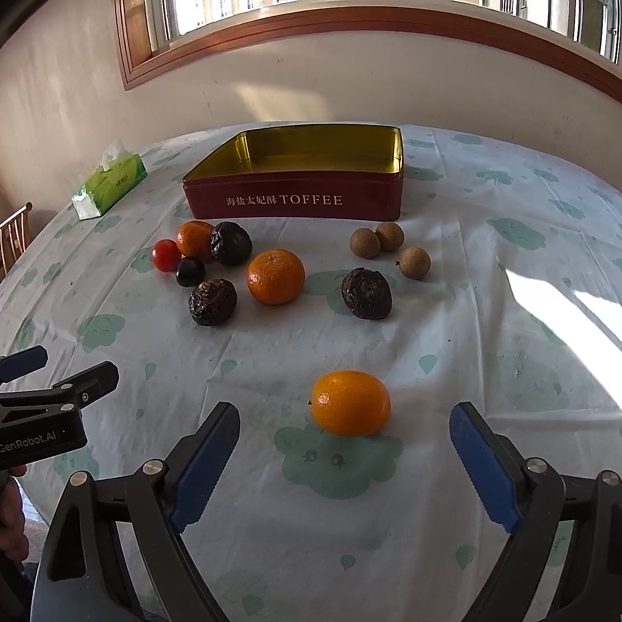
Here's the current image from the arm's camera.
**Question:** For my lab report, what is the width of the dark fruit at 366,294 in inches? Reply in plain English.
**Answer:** 1.3 in wide.

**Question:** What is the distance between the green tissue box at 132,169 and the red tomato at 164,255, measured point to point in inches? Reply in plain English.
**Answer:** Close to 13.6 in.

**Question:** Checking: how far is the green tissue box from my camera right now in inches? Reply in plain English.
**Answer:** 14.7 in, roughly.

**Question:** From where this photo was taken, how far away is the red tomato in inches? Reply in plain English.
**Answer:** Depth: 8.8 in.

